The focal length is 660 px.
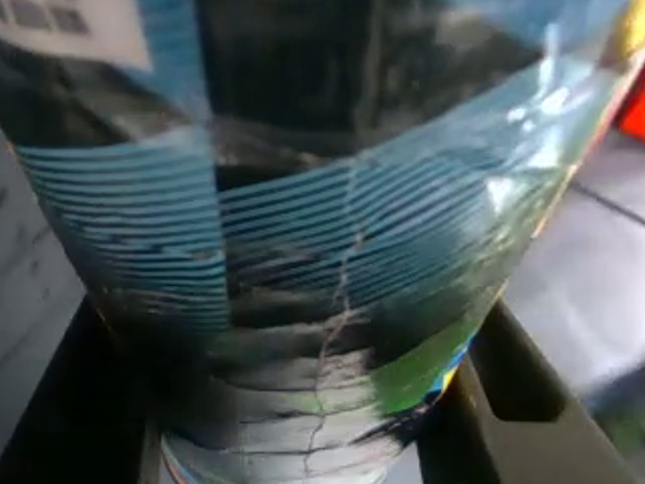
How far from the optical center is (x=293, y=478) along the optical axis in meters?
0.09

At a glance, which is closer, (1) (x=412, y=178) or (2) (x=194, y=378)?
(1) (x=412, y=178)

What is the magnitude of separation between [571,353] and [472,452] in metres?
0.27

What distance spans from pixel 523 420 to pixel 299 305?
4.3 centimetres

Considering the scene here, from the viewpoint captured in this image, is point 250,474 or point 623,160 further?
point 623,160

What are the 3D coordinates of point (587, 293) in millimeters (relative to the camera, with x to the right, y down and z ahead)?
(131, 26, 352)

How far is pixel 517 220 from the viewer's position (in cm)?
6.0

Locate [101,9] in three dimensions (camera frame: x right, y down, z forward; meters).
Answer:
(-0.013, -0.014, 0.038)

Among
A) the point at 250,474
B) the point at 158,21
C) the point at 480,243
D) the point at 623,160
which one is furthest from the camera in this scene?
the point at 623,160

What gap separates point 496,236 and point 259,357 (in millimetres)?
26

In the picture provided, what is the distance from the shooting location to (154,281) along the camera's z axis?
0.06 metres

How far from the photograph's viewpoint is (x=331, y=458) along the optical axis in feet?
0.29

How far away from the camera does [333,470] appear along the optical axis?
9.3 centimetres

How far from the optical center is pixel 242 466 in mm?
91

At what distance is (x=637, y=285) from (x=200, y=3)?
365 mm

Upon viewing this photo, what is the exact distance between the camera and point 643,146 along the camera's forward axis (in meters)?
0.42

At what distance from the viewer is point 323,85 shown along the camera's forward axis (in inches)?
1.63

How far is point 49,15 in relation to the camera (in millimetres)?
39

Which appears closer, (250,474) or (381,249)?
(381,249)

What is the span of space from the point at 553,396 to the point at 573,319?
0.27 metres

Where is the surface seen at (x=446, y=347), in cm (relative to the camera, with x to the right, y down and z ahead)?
(1.3, 1.2, 7.5)

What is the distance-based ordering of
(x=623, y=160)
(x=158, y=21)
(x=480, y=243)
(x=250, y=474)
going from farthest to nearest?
(x=623, y=160) > (x=250, y=474) > (x=480, y=243) > (x=158, y=21)
